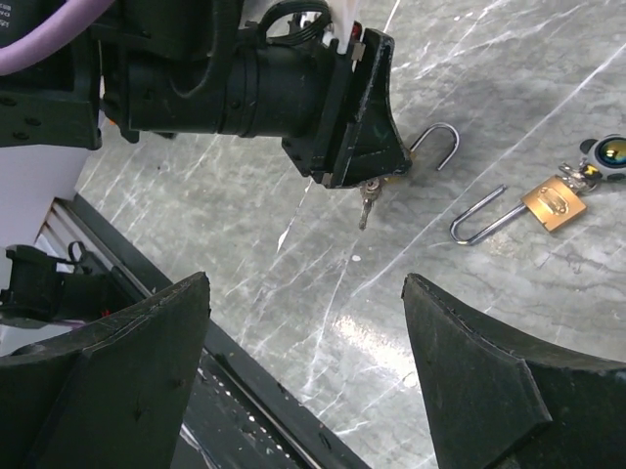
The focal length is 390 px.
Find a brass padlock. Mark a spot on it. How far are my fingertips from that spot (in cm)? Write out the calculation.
Where the fingertips would meet: at (306, 280), depth ≈ 14.9 cm
Brass padlock: at (553, 202), depth ≈ 24.9 cm
Forward = object depth - fingertip depth = 24.9 - 14.9 = 10.0 cm
Right of the fingertips ≈ 15.7 cm
Down from the fingertips ≈ -3.8 cm
Straight-line distance = √(forward² + right² + down²) = √(10.0² + 15.7² + (-3.8)²) = 19.0 cm
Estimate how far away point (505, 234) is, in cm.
27.1
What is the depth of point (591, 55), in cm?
26.7
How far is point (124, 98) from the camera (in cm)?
18.9
